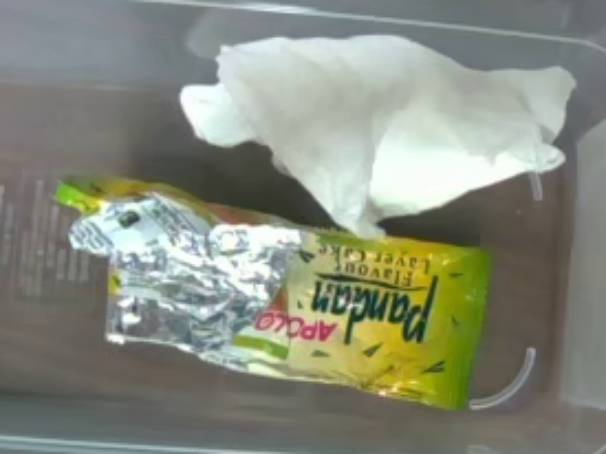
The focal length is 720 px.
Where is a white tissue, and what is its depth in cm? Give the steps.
Position in the image: (397, 128)
Edge pixels: (182, 100), (553, 168)
Size in the image = √((553 - 182)² + (168 - 100)²) = 377 px
Real size ≈ 11.4 cm
Depth = focal length · real size / size in the image = 720 · 11.4 / 377 = 21.8 cm
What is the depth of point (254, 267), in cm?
22.6
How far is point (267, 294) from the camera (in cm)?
23.1
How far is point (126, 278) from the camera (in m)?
0.220
